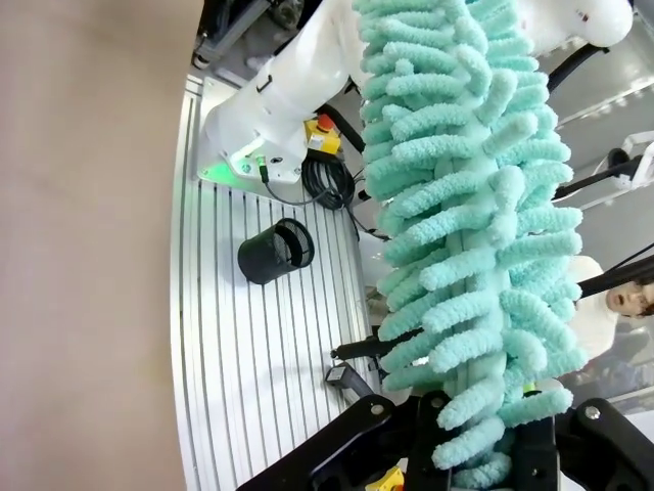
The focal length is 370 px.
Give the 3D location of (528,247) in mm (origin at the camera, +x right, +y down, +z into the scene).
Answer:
(58, -5, 99)

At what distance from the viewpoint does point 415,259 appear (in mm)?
114

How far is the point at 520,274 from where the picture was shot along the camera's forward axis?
10.5cm

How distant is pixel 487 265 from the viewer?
99 mm

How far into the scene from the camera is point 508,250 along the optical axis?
0.331 ft

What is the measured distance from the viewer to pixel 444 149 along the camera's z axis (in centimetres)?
10.5

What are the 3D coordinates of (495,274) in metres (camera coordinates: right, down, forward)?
(0.047, 0.003, 0.101)

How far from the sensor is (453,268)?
0.322ft

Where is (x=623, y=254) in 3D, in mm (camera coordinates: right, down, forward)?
(2001, -72, 1999)

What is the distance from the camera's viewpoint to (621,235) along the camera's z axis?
2006 mm

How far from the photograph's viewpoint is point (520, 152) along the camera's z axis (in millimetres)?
104

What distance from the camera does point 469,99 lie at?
0.10 metres
